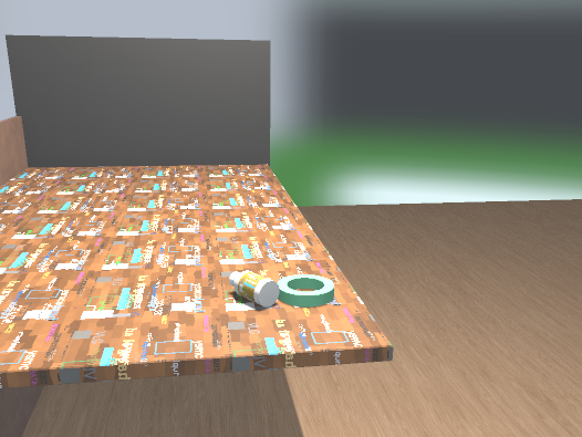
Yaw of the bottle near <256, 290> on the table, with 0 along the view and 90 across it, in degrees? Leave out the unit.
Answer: 43
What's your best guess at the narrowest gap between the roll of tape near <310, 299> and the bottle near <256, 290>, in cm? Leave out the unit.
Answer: 0.8
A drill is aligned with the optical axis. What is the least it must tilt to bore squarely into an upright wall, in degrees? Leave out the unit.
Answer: 15
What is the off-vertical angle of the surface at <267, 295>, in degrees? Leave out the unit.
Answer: 0
